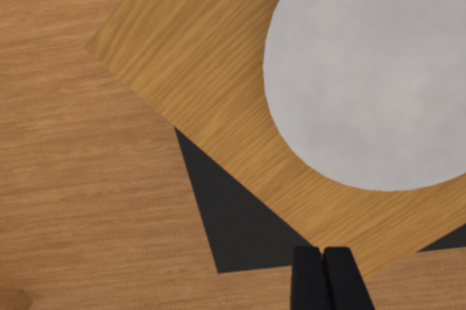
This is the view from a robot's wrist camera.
left or right to line up w/ point (135, 42)?
Answer: Left.
How far away is the plate at pixel (420, 38) from the hand's fingertips?
Answer: ~26.2cm.
Using the camera on my hand, how far up or down is point (135, 42) from where I point?
Answer: Up 1.3cm.
With 10cm more along my pointing direction, would I still be short of point (135, 42)?
Answer: Yes.
Please tell me how far I should go up or down in the gripper frame to center on point (303, 48).
Answer: Up 1.2cm.
Tell me whether the jaws would still fall short of point (303, 48) once pushed 10cm along their axis.
Answer: Yes.
